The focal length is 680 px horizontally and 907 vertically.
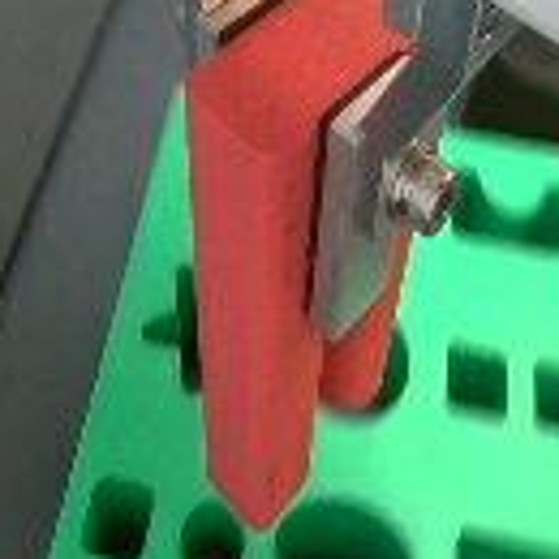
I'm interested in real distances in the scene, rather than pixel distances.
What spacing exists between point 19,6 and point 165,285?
0.655ft

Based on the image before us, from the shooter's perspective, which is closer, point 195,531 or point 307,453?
point 307,453

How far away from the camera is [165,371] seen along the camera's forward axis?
30.1 centimetres

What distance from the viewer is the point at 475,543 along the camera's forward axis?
0.909 feet

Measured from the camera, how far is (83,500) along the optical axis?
0.270 metres

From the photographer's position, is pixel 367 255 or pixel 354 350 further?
pixel 354 350

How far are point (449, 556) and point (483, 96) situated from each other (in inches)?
8.59

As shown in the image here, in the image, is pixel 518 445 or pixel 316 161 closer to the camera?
pixel 316 161

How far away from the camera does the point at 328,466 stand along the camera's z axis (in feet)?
0.927

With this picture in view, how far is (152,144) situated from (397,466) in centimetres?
23.9

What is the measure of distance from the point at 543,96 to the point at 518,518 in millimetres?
199

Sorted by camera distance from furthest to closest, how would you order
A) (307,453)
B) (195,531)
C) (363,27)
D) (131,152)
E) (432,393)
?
(131,152), (432,393), (195,531), (307,453), (363,27)

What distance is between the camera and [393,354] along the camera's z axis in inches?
13.00

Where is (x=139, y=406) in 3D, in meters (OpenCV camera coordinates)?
(-0.062, 0.042, 0.292)

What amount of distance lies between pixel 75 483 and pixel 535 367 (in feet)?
0.687

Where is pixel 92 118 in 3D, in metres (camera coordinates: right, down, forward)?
(-0.123, -0.079, 0.449)

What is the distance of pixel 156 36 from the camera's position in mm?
489

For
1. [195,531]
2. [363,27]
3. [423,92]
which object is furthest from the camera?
[195,531]

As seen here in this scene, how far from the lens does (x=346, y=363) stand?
0.191 m

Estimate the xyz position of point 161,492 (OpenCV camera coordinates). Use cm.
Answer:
(-4.9, 6.7, 27.4)

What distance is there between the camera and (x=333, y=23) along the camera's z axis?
13.2cm

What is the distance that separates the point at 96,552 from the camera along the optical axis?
282mm

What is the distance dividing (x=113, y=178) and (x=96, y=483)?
18.8 centimetres
